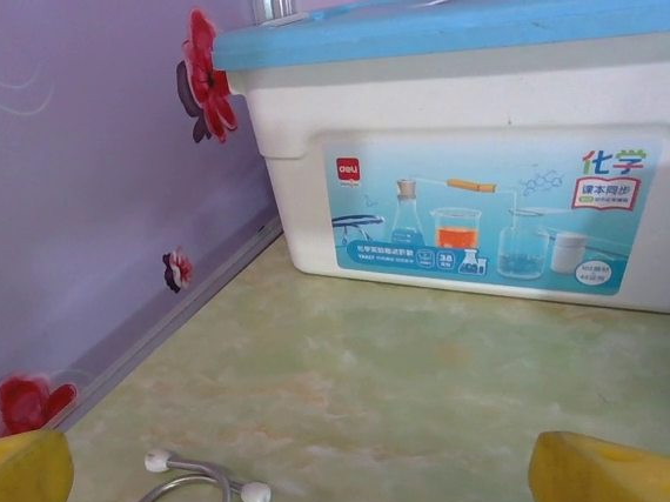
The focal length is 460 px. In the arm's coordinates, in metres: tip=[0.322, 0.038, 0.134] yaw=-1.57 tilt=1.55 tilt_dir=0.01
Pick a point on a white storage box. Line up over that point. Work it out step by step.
White storage box: at (473, 146)
Going straight down, the gripper lands: below the image
Offset right in the image ~ 0.096 m
Offset up in the image ~ 0.200 m
Image right, in the arm's axes = (cos(yaw), sin(yaw)) = (cos(-1.57), sin(-1.57)) = (0.001, -1.000)
Image up, in the arm's axes = (-sin(yaw), cos(yaw)) = (1.000, 0.001)
Move = offset right * image right + offset up * image up = 0.096 * (0.001, -1.000) + 0.200 * (1.000, 0.001) = (0.200, -0.096) m
New position = tip + move = (0.322, 0.038) + (0.200, -0.096) = (0.522, -0.058) m
Distance to move = sqrt(0.200**2 + (-0.096)**2) = 0.222 m
Lined up already (within 0.02 m)? 0.222 >= 0.02, so no
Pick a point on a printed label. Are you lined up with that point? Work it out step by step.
Printed label: at (533, 211)
Going straight down, the gripper lands: below the image
Offset right in the image ~ 0.131 m
Offset up in the image ~ 0.191 m
Image right, in the arm's axes = (cos(yaw), sin(yaw)) = (cos(-1.57), sin(-1.57)) = (0.001, -1.000)
Image up, in the arm's axes = (-sin(yaw), cos(yaw)) = (1.000, 0.001)
Move = offset right * image right + offset up * image up = 0.131 * (0.001, -1.000) + 0.191 * (1.000, 0.001) = (0.191, -0.131) m
New position = tip + move = (0.322, 0.038) + (0.191, -0.131) = (0.513, -0.093) m
Distance to move = sqrt(0.191**2 + (-0.131)**2) = 0.232 m
Lined up (within 0.02 m)? 0.232 >= 0.02, so no
